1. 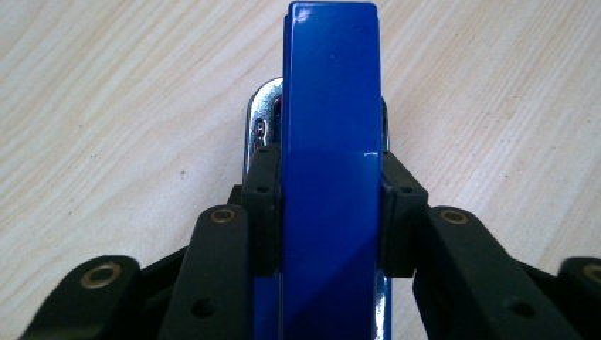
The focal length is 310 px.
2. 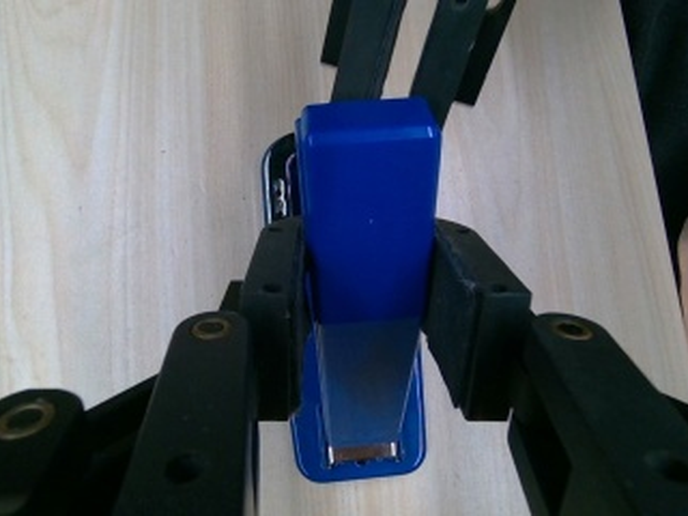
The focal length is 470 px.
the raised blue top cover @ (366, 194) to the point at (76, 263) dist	6.3 in
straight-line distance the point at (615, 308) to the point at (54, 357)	8.8 in
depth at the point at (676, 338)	7.4 in
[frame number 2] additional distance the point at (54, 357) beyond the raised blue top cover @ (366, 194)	4.2 in
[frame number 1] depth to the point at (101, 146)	5.1 in
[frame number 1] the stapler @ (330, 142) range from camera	3.0 in
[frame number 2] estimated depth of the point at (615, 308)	7.4 in
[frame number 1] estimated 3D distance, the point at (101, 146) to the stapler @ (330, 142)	4.2 in
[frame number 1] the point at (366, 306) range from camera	3.0 in
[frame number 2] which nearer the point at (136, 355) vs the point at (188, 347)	The point at (188, 347)
